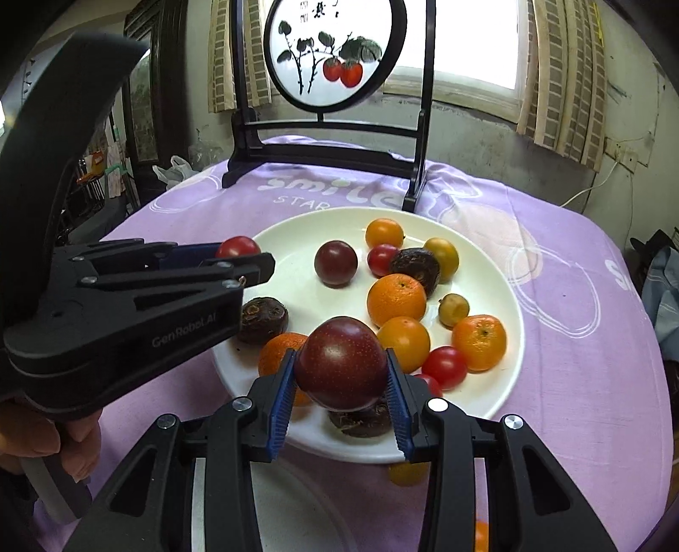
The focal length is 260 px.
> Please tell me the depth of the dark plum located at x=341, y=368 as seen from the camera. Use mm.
approx. 92 millimetres
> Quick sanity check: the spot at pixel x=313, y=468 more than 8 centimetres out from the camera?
yep
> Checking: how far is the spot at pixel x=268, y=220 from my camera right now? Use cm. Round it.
approx. 33 centimetres
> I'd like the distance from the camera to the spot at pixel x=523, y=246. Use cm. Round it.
approx. 28 centimetres
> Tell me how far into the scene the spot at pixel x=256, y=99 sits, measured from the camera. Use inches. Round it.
approx. 34 inches
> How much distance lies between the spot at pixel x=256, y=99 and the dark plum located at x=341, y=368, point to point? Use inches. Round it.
approx. 47 inches
